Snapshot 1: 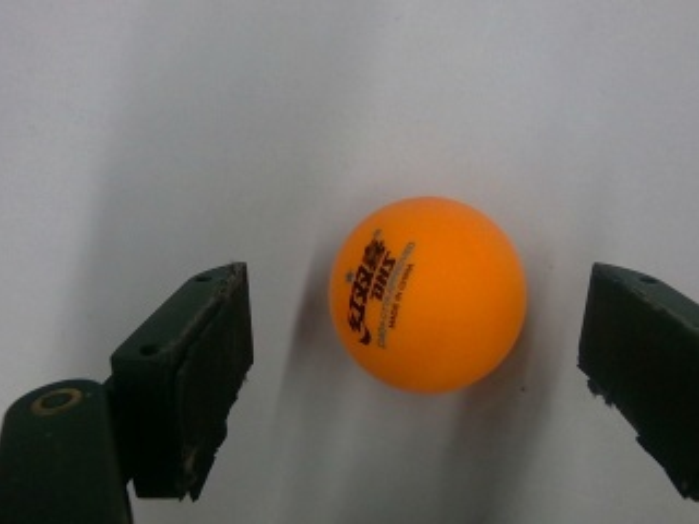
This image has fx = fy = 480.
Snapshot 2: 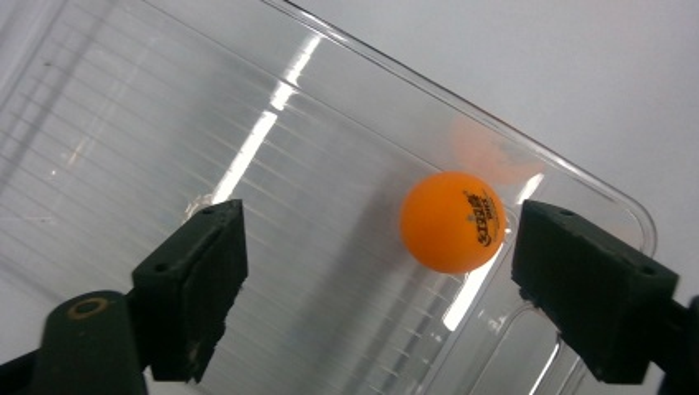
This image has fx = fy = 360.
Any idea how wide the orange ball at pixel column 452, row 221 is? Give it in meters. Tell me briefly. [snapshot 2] Maybe 0.041 meters.
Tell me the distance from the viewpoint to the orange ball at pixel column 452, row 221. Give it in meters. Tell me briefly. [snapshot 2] 0.137 meters.
